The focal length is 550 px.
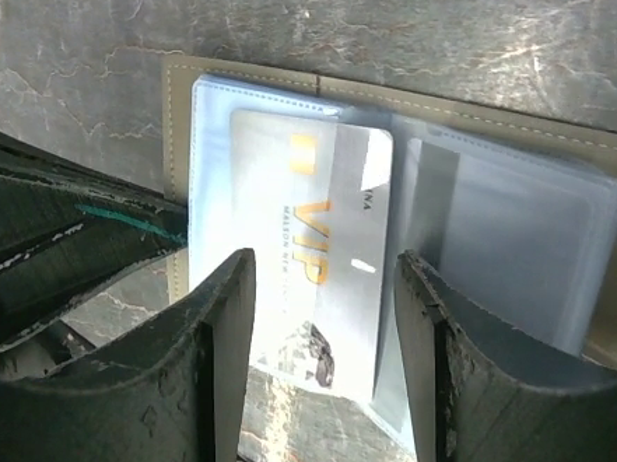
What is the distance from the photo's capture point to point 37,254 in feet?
0.572

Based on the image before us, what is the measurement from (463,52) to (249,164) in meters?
0.071

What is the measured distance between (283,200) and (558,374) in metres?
0.107

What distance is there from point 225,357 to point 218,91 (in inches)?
3.73

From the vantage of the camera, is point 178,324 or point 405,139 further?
point 405,139

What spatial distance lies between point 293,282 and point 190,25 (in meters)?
0.099

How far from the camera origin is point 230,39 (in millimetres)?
184

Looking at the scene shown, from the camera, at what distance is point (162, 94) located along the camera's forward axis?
0.698 ft

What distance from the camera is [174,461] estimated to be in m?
0.071

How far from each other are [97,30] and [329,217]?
0.142m

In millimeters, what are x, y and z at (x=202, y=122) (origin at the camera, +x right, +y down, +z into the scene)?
(-34, -35, 176)

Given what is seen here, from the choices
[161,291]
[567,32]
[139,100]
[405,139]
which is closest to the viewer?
[567,32]

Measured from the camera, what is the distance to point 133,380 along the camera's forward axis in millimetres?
69

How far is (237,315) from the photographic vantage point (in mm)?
117

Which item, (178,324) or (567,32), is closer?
(178,324)

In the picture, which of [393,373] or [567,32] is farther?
[393,373]

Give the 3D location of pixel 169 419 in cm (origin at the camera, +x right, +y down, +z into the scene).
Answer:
(-1.7, 2.3, 7.0)

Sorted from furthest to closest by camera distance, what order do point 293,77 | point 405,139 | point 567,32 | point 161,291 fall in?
point 161,291 > point 293,77 > point 405,139 > point 567,32

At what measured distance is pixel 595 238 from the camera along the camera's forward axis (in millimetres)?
117

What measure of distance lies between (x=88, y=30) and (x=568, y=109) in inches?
7.70

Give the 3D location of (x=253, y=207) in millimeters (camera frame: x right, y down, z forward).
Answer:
(-17, -7, 173)

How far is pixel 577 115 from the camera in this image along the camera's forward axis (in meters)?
0.125

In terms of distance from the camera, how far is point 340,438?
20.1 cm
